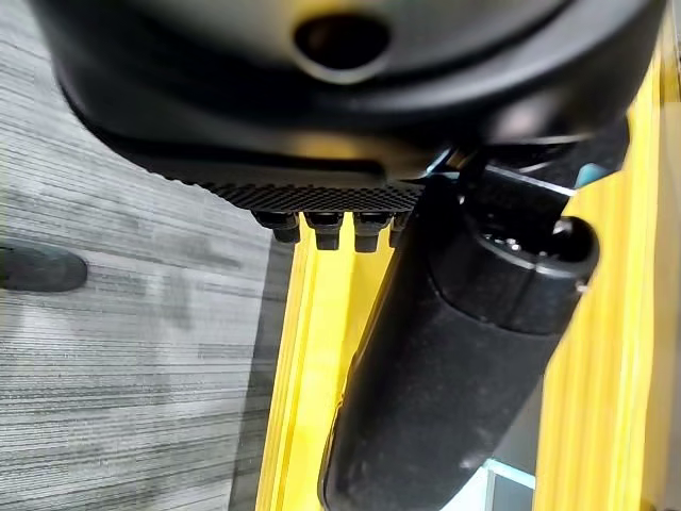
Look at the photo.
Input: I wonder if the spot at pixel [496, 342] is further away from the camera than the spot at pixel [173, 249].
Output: no
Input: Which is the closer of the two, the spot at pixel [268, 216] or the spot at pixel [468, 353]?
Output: It looks like the spot at pixel [468, 353] is nearer.
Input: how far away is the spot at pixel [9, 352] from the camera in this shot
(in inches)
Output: The spot at pixel [9, 352] sits about 17.7 inches away.
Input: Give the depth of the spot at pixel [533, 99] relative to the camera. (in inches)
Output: It's about 2.0 inches away.
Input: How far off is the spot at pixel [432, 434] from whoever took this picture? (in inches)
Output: 3.0 inches or so.
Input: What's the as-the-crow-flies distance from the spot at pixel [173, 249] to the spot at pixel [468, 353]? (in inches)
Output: Just about 24.4 inches.
